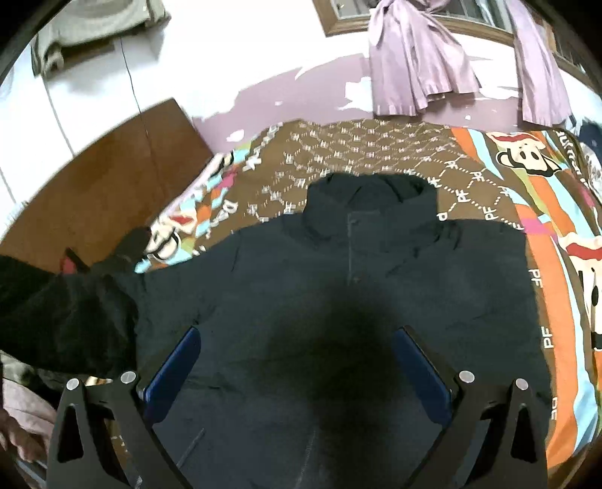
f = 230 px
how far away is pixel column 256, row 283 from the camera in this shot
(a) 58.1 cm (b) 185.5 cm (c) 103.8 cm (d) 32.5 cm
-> (d)
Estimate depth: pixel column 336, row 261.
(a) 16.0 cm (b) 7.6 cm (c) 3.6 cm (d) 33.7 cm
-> (d)
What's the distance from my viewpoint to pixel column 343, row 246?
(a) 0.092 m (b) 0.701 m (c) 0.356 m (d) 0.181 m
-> (c)
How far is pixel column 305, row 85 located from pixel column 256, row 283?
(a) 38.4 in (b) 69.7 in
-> (a)
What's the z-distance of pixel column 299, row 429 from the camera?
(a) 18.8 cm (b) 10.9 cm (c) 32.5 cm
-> (a)
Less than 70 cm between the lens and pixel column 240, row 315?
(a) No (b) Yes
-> (b)
